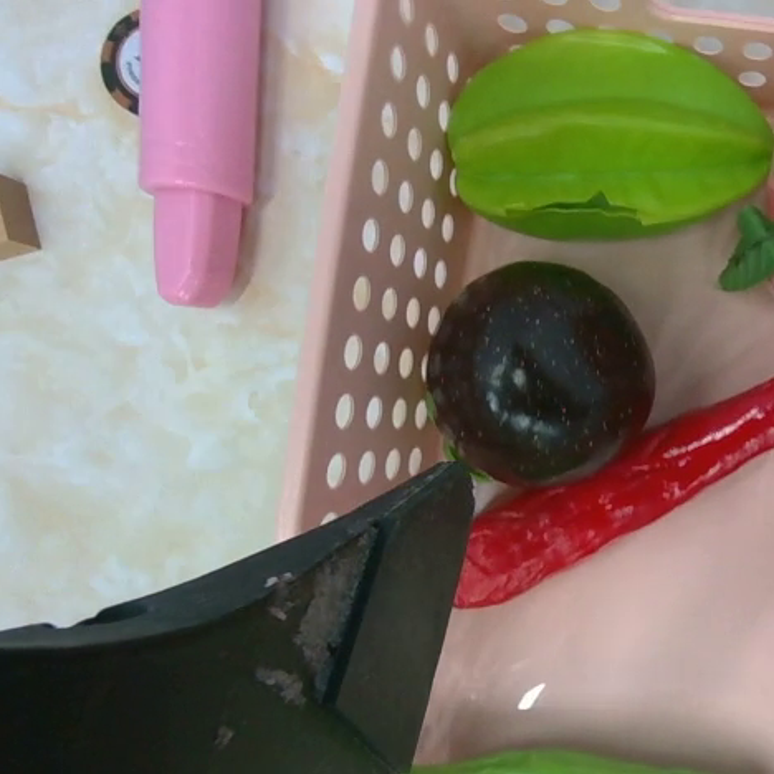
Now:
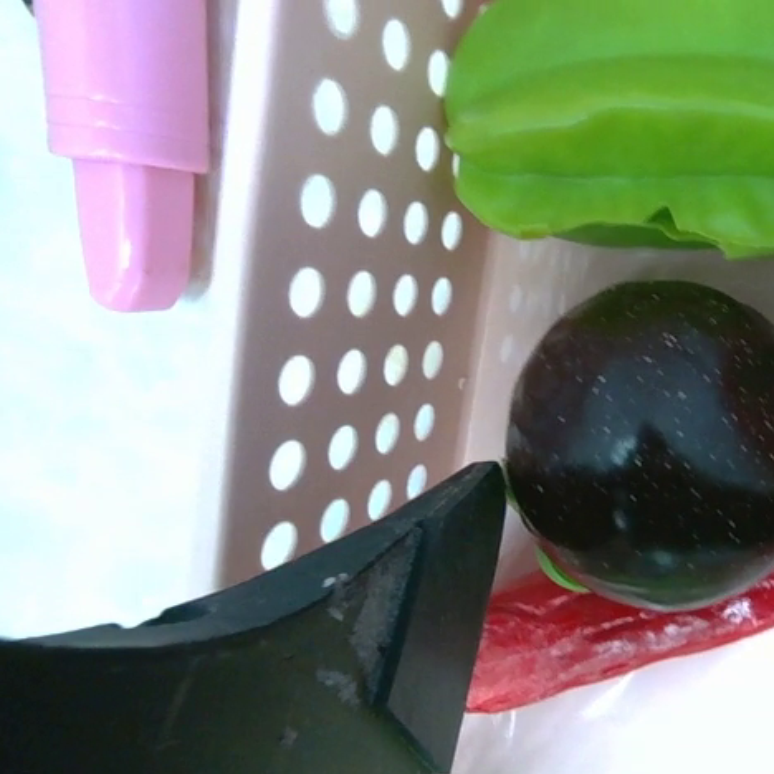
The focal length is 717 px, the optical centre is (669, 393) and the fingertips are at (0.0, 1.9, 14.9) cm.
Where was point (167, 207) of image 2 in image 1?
[223, 226]
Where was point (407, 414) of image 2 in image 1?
[417, 354]
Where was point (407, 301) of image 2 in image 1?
[421, 269]
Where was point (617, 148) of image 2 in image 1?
[568, 151]
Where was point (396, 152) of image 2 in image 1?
[420, 161]
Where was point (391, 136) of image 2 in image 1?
[418, 149]
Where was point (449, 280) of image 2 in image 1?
[444, 263]
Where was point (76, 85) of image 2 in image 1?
[165, 133]
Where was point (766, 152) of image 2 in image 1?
[664, 154]
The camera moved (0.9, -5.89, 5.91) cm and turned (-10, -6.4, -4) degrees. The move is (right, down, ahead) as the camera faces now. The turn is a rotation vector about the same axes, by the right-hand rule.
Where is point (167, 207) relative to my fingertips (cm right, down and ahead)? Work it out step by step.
Match in image 1: (223, 226)
Lens distortion: small
Without the rotation = (223, 226) rotated by (10, 6.4, 4) degrees = (321, 73)
Disparity in x = 321 − 167 = 154 px
Pixels from centre = 321 − 669 = -348 px
Depth = (focal length × move right − pixels from centre × move ahead) ÷ disparity = (717 × 0.9 − (-348) × 5.91) ÷ 154 = (645.3 − (-2056.68)) ÷ 154 = 2701.98 ÷ 154 = 17.5 cm
Right of the camera ≈ -12.4 cm
Down from the camera ≈ -4.6 cm
Offset = (right, down, depth) − fingertips = (-12.4, -4.6, 17.5) − (0.0, 1.9, 14.9) = (-12.4, -6.5, 2.6) cm
Between the fingers? no
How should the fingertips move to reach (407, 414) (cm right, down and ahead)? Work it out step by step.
Match in image 1: (417, 354)
Lens distortion: small
Without the rotation = (417, 354) rotated by (10, 6.4, 4) degrees = (506, 214)
Disparity in y = 214 − 414 = -200 px
Pixels from centre = 214 − 393 = -179 px
Depth = (focal length × move down − pixels from centre × move ahead) ÷ disparity = (717 × (-5.89) − (-179) × 5.91) ÷ (-200) = (-4223.13 − (-1057.89)) ÷ (-200) = -3165.24 ÷ (-200) = 15.8 cm
Right of the camera = (x − centre x) × depth ÷ focal length = (407 − 669) × 15.8 ÷ 717 = -5.8 cm
Down from the camera = (y − centre y) × depth ÷ focal length = (414 − 393) × 15.8 ÷ 717 = 0.5 cm
Offset = (right, down, depth) − fingertips = (-5.8, 0.5, 15.8) − (0.0, 1.9, 14.9) = (-5.8, -1.4, 0.9) cm
Between the fingers? no
